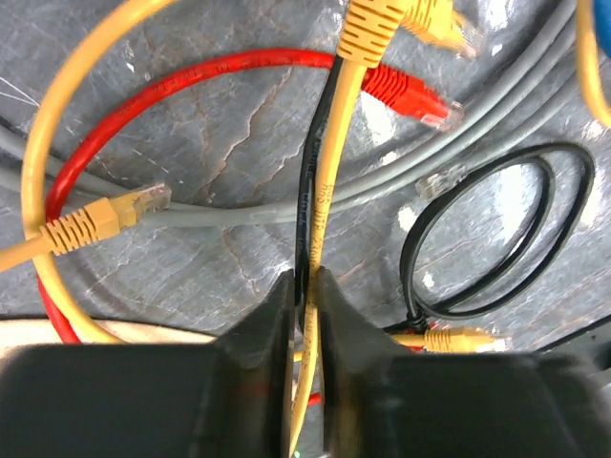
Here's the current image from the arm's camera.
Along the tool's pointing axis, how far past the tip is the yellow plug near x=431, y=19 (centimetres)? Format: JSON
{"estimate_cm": 4.0}
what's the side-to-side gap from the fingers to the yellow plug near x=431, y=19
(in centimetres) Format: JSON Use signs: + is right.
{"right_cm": 3.8}
